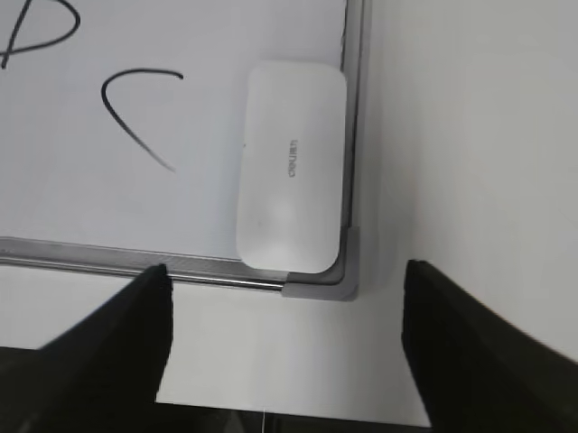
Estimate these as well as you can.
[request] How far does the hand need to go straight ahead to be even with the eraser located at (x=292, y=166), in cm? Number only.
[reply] 16.3
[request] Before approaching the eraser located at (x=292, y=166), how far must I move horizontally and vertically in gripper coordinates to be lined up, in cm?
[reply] 0.6 to the right, 2.3 down
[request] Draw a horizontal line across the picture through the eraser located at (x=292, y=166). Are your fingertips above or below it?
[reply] below
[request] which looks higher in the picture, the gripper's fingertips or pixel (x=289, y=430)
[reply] the gripper's fingertips
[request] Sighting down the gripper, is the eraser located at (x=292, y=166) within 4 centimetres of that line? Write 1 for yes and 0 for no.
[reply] 1
